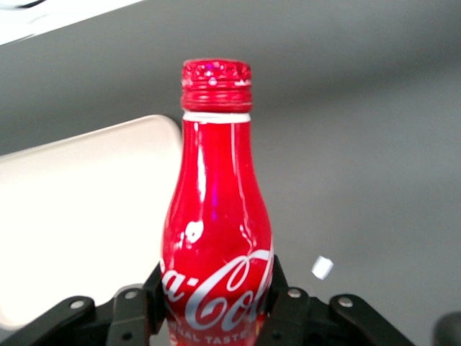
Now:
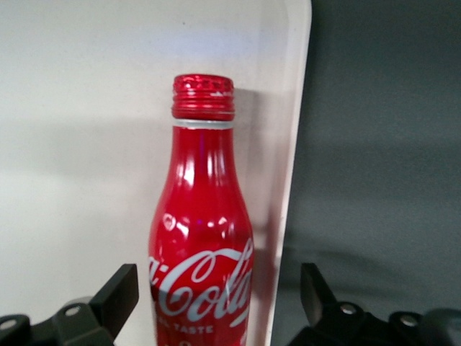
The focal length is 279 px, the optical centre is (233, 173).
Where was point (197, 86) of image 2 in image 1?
moved
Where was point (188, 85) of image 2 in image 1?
moved
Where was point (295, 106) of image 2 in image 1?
hidden
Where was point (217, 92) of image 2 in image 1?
moved
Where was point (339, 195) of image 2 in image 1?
hidden
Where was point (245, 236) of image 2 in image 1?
moved
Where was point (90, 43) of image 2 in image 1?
[112, 159]
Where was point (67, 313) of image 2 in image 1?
on the gripper
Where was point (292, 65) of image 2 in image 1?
hidden
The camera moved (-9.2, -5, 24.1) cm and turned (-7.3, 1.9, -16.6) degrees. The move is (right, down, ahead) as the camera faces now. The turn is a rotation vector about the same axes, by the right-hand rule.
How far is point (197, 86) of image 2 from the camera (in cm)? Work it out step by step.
Same point in image 1: it moved, so can't triangulate
Estimated depth: about 11.8 cm
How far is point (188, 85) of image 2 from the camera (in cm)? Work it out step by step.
Same point in image 1: it moved, so can't triangulate
Estimated depth: about 11.8 cm
